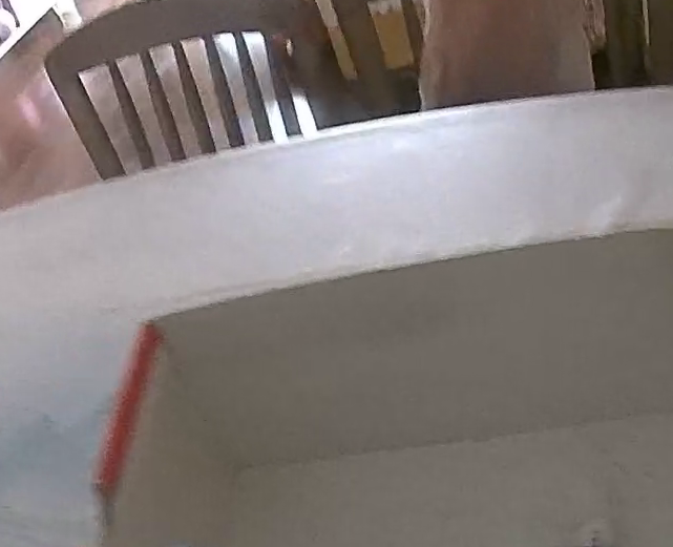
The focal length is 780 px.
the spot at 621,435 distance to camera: 13.1 inches
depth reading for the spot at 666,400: 13.0 inches
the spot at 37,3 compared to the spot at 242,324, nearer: the spot at 242,324
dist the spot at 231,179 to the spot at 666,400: 15.3 inches
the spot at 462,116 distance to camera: 23.3 inches
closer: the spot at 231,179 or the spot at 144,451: the spot at 144,451
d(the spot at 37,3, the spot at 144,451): 165.2 inches
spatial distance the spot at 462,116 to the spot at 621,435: 12.8 inches
